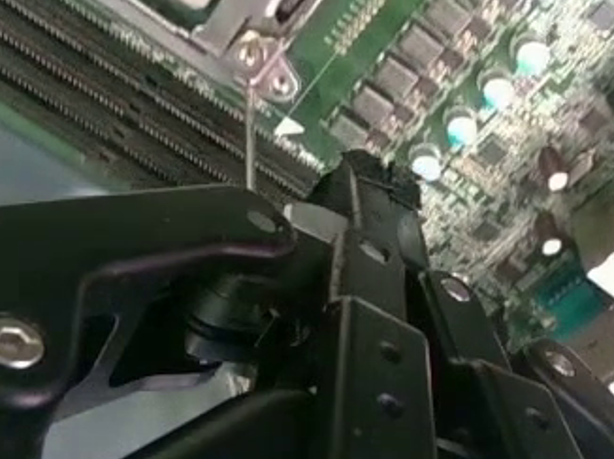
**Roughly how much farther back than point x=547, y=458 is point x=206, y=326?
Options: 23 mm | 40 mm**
23 mm

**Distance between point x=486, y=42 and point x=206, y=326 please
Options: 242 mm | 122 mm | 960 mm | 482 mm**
122 mm

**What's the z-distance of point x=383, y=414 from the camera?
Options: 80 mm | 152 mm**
80 mm

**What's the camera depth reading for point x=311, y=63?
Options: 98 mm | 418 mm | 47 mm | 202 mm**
202 mm

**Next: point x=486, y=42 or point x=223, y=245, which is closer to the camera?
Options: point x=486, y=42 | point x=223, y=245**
point x=223, y=245

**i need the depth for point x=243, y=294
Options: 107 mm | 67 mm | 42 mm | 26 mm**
107 mm

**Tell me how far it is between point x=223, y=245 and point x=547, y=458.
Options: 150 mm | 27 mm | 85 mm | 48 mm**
48 mm

